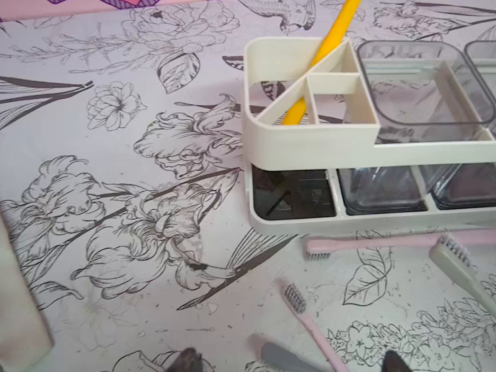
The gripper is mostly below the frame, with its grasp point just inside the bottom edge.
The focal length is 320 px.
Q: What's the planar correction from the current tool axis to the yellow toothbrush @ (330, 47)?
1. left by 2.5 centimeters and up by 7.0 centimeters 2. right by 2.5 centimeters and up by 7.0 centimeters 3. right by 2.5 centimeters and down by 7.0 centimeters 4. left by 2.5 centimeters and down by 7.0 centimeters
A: 2. right by 2.5 centimeters and up by 7.0 centimeters
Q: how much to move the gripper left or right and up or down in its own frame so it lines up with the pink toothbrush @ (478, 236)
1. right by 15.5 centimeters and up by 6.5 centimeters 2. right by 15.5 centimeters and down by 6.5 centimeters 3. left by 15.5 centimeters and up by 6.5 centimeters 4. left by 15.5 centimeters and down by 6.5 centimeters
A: 2. right by 15.5 centimeters and down by 6.5 centimeters
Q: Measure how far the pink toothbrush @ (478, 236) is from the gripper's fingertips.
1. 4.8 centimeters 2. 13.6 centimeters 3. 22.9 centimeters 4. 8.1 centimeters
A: 3. 22.9 centimeters
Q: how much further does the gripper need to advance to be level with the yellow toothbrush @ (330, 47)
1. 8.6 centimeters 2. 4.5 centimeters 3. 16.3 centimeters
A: 3. 16.3 centimeters
